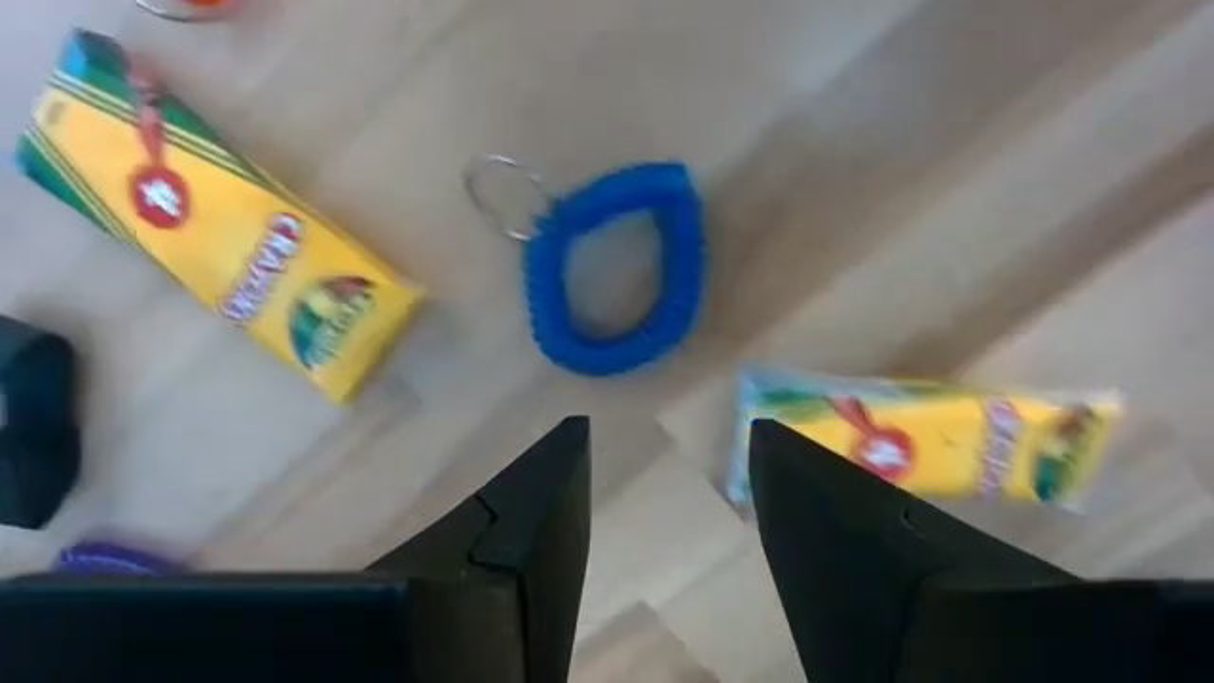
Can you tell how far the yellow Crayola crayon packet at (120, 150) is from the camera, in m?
0.144 meters.
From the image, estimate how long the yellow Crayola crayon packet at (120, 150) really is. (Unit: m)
0.097 meters.
